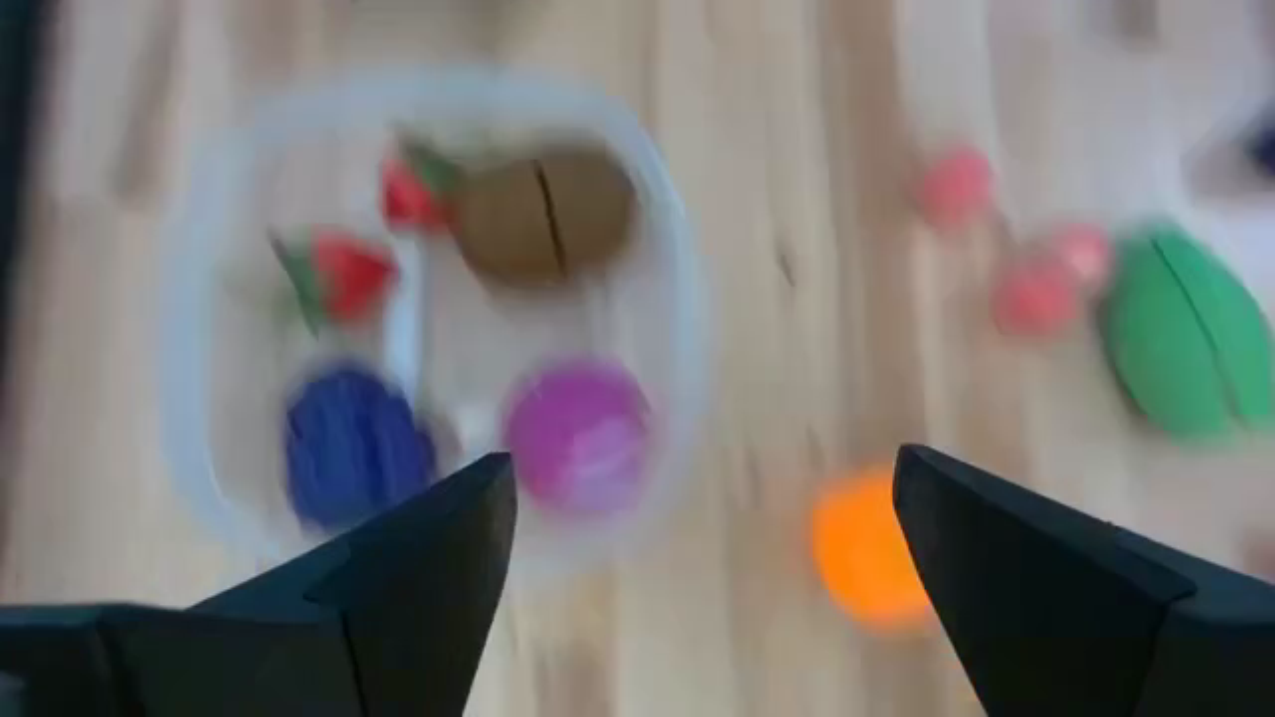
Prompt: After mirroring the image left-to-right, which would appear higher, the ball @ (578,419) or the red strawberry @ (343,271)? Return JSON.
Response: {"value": "the red strawberry"}

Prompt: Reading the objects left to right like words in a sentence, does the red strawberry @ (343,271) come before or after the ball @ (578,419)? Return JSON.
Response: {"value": "before"}

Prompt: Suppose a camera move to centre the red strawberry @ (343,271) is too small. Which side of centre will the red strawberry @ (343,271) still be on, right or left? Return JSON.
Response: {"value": "left"}

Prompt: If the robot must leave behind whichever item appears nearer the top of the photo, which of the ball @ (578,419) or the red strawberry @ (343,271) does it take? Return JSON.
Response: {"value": "the ball"}

